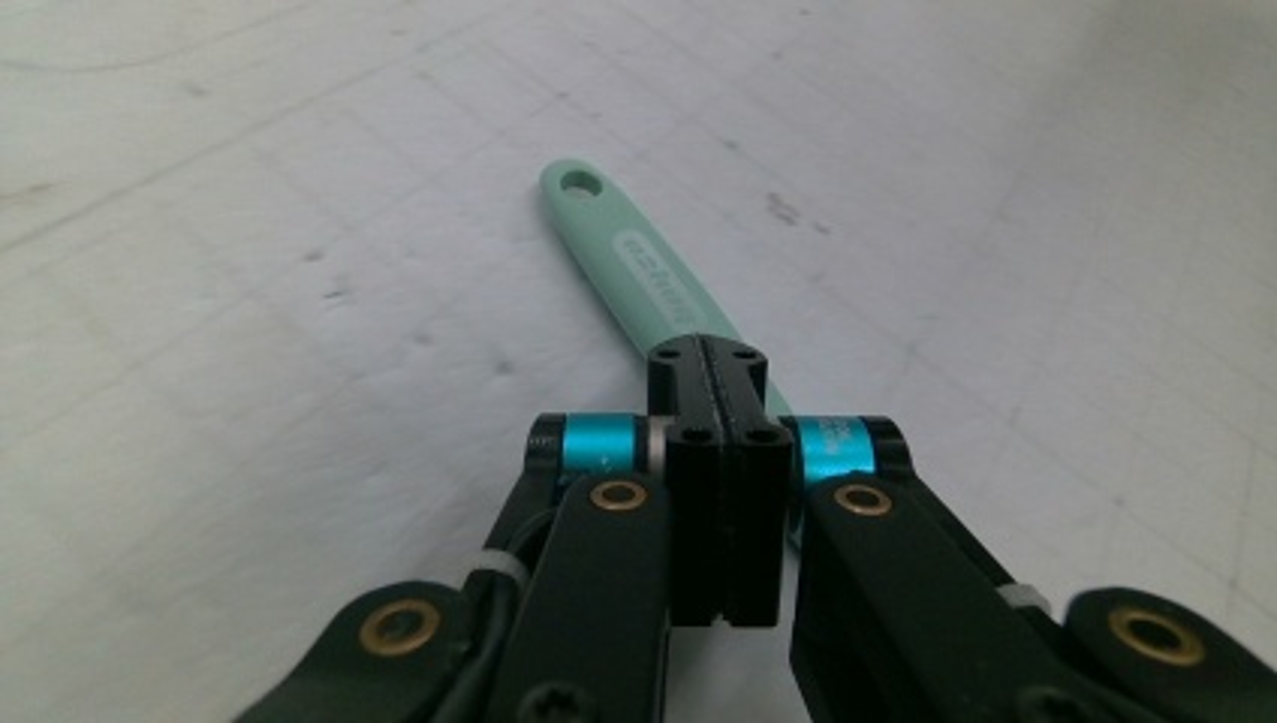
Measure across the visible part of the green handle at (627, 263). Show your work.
True span ≈ 1.4 cm
Endpoints: (597, 287), (662, 238)
Span in pixels = √((662 − 597)² + (287 − 238)²) = 81 px
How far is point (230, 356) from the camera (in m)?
0.10
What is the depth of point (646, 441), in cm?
8.2
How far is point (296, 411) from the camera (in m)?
0.10
